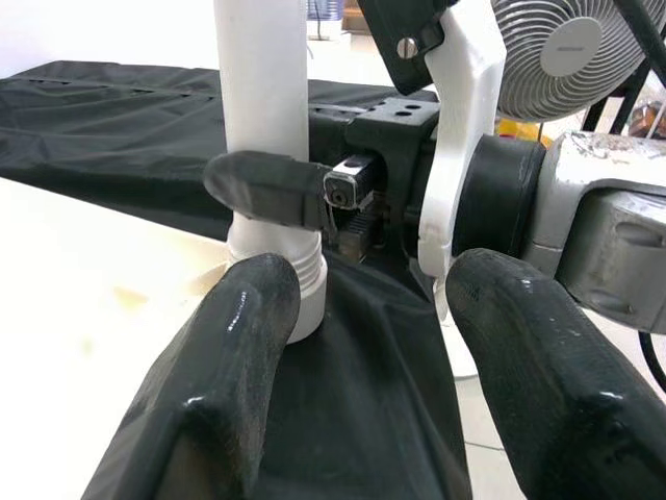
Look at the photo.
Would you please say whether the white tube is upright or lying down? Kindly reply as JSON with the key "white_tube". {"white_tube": "upright"}
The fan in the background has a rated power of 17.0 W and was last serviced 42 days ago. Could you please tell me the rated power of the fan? 17.0 W
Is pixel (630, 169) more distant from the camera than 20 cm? No.
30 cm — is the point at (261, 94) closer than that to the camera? Yes.
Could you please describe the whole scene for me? Two glossy dark gripper fingers reach in from the bottom of the photo, with a white tube just beyond them that is held by another dark gripper. That gripper is attached to a white and silver robot arm on the right, with a round fan behind it. Black sheeting stretches across the background and down the middle, beside a very bright pale surface on the left.
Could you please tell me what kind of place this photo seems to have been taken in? It looks like an indoor workspace or lab with robotic equipment and a pale floor.
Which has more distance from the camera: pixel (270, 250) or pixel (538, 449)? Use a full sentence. Of pixel (538, 449) and pixel (270, 250), the more remote from the camera is pixel (270, 250).
